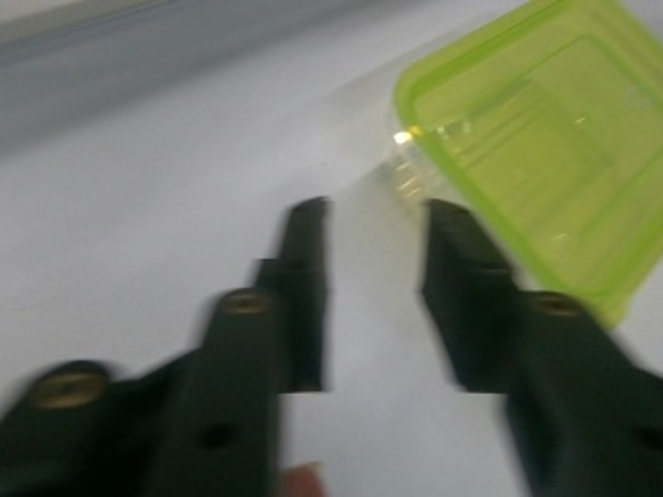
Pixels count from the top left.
What distance separates the spot at (x=276, y=346) from the camera (millimetres)? Answer: Roughly 69 mm.
Quick one: depth of the spot at (x=566, y=375) (millimetres)? Answer: Estimated at 61 mm.
what is distance between the spot at (x=85, y=67) and the spot at (x=276, y=346)
Report lengths in millimetres. Answer: I'd say 174 mm.
Quick one: depth of the spot at (x=657, y=355) (millimetres)? Answer: Roughly 203 mm from the viewpoint.
Give me the depth of the spot at (x=597, y=88). Report lengths in millimetres. Answer: It's roughly 201 mm from the lens.
